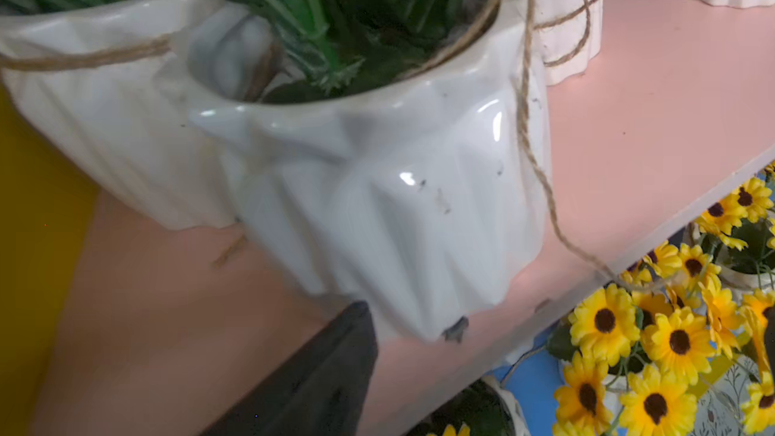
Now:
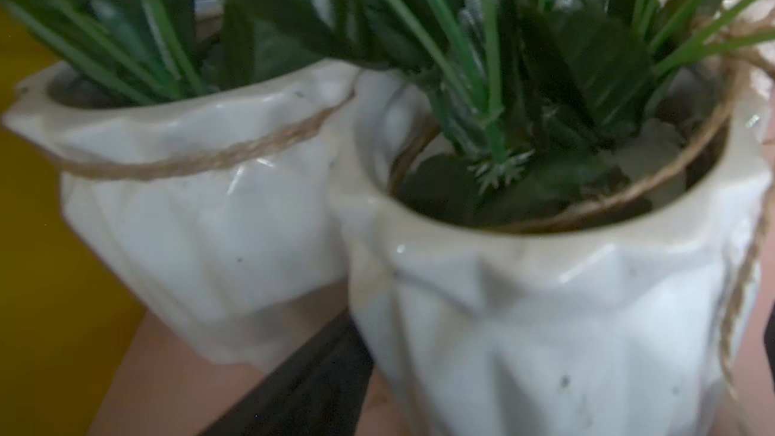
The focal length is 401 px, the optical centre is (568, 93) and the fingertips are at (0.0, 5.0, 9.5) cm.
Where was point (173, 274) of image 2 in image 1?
[130, 143]
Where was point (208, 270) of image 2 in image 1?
[158, 138]
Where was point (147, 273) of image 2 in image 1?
[107, 146]
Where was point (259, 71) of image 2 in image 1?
out of view
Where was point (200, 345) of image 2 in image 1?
[159, 209]
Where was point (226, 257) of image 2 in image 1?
[171, 124]
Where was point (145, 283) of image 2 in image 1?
[105, 157]
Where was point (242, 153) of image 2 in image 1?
[170, 41]
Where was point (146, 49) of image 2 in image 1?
out of view
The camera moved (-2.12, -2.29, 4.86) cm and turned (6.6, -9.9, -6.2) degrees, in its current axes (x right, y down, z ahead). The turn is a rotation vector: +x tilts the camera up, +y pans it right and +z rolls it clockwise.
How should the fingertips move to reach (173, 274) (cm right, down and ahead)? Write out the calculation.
Match in image 1: (130, 143)
Lens distortion: small
Without the rotation = (130, 143) rotated by (-6.6, 9.9, 6.2) degrees = (250, 142)
Parallax in y = 142 - 274 = -132 px
Pixels from centre = 142 - 93 = 49 px
Depth = (focal length * move down - pixels from centre * move ahead) / parallax = (401 * (-2.29) - 49 * 4.86) / (-132) = (-918.29 - 238.14) / (-132) = -1156.43 / (-132) = 8.8 cm
Right of the camera ~ -8.7 cm
Down from the camera ~ 3.7 cm
Offset = (right, down, depth) - fingertips = (-8.7, 3.7, 8.8) - (0.0, 5.0, 9.5) = (-8.7, -1.3, -0.7) cm
Would closing now pinch that exact spot? no
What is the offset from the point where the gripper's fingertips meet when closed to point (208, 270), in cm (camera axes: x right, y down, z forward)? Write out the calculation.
Match in image 1: (158, 138)
Lens distortion: small
Without the rotation = (158, 138) rotated by (-6.6, 9.9, 6.2) degrees = (271, 140)
Parallax in y = 140 - 270 = -130 px
Pixels from centre = 140 - 93 = 47 px
Depth = (focal length * move down - pixels from centre * move ahead) / parallax = (401 * (-2.29) - 47 * 4.86) / (-130) = (-918.29 - 228.42) / (-130) = -1146.71 / (-130) = 8.8 cm
Right of the camera ~ -8.0 cm
Down from the camera ~ 3.7 cm
Offset = (right, down, depth) - fingertips = (-8.0, 3.7, 8.8) - (0.0, 5.0, 9.5) = (-8.0, -1.3, -0.7) cm
Would closing now pinch that exact spot? no
